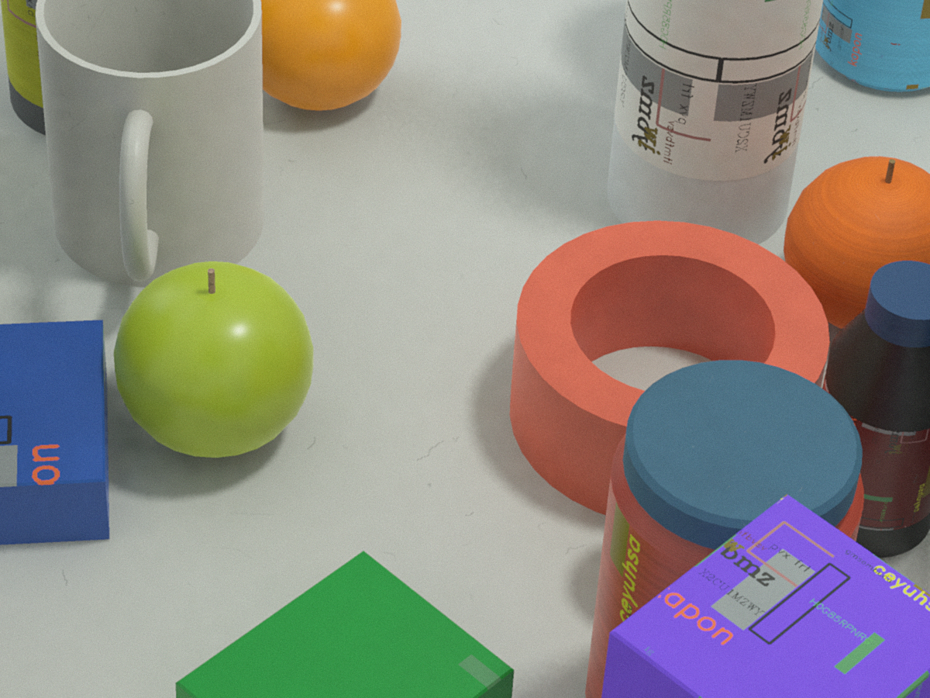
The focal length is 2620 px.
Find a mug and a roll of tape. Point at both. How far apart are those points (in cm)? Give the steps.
Mug: at (153, 135), depth ≈ 98.7 cm
Roll of tape: at (640, 307), depth ≈ 101.3 cm
Difference across the image ≈ 19.6 cm
Depth difference = 101.3 − 98.7 = 2.6 cm
Distance = √(difference across the image² + depth difference²) = √(19.6² + 2.6²) = 19.8 cm
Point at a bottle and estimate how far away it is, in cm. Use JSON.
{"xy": [889, 405], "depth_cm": 90.0}
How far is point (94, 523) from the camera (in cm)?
93.5
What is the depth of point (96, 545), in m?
0.94
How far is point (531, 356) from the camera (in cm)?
95.2
